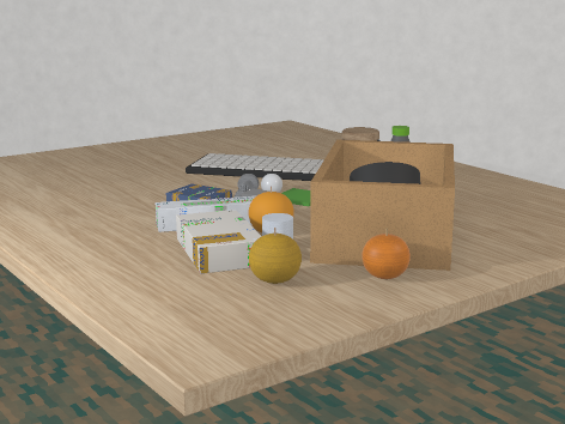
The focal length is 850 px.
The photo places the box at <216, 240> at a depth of 1.20 m.
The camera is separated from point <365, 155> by 1.46 m.
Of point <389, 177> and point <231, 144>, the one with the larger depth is point <231, 144>.
